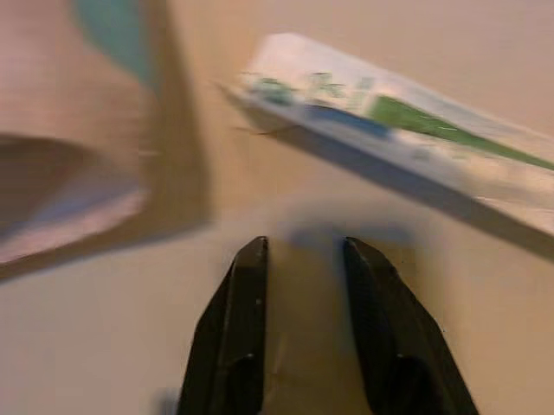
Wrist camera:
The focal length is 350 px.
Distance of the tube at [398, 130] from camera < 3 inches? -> no
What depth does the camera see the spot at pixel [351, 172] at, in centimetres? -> approximately 11.0 centimetres
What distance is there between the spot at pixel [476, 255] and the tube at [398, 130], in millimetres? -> approximately 45 millimetres
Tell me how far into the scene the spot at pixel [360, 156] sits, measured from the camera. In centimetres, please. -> approximately 11.1 centimetres
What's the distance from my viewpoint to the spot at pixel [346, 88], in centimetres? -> approximately 11.8 centimetres
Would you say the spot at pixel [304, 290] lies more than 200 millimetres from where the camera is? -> no
